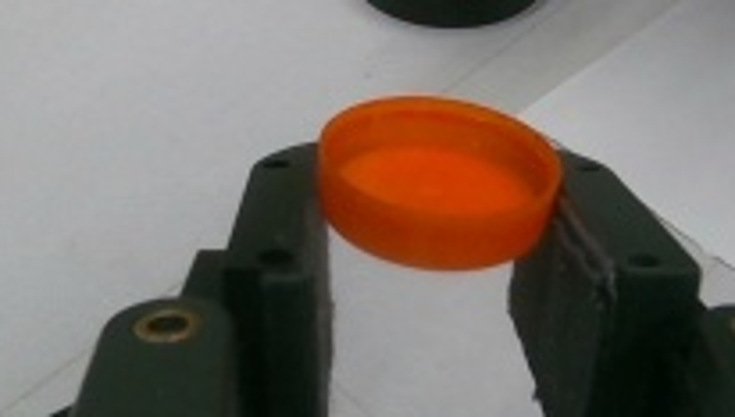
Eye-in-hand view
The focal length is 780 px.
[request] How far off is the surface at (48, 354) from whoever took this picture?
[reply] Approximately 176 millimetres
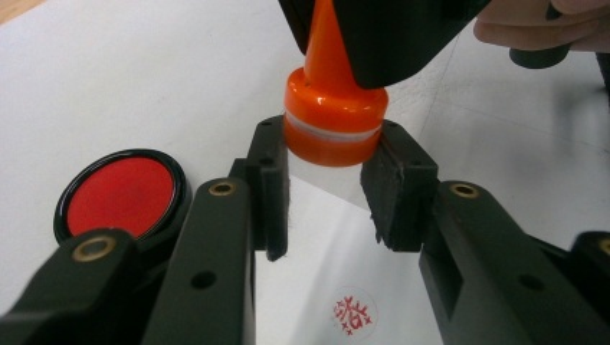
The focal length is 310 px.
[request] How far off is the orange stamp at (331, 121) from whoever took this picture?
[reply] Approximately 77 millimetres
